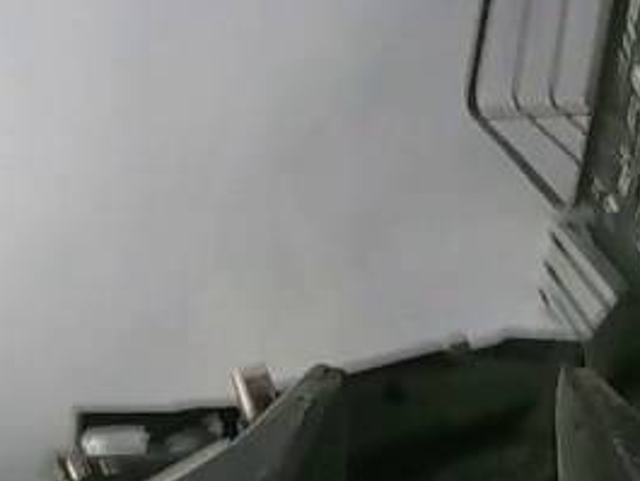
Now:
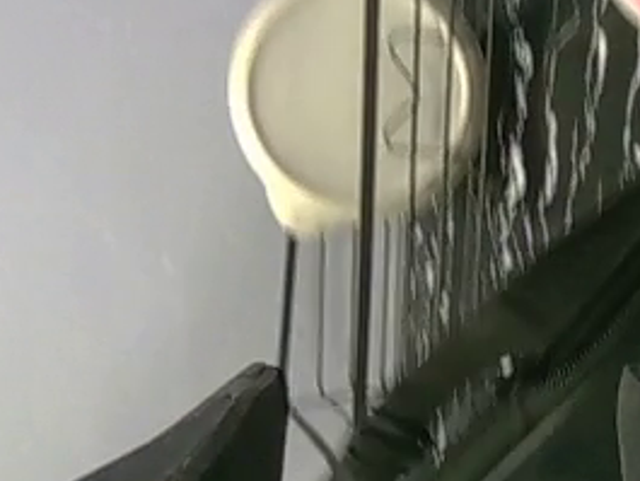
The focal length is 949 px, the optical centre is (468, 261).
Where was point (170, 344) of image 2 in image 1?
[352, 29]
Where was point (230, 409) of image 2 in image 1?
on the gripper
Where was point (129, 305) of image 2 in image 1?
out of view
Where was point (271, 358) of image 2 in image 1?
[463, 58]
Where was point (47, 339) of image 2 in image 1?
[217, 10]
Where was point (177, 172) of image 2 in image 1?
out of view
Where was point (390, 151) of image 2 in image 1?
out of view
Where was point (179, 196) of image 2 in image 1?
out of view
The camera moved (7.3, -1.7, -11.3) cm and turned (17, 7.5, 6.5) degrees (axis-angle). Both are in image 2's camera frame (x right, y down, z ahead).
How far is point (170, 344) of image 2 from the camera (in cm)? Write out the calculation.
Match in image 1: (352, 29)
Lens distortion: small
Without the rotation = (352, 29) rotated by (-17, -7.5, -6.5) degrees = (217, 334)
Disparity in x = 217 - 170 = 47 px
Pixels from centre = 217 - 468 = -251 px
Depth = (focal length × move right - pixels from centre × move ahead) / disparity = (949 × 7.3 - (-251) × (-11.3)) / 47 = (6927.7 - 2836.3) / 47 = 4091.4 / 47 = 87.1 cm
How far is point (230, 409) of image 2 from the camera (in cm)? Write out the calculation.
Match in image 1: it moves with the camera, so can't triangulate
Depth ≈ 12.0 cm
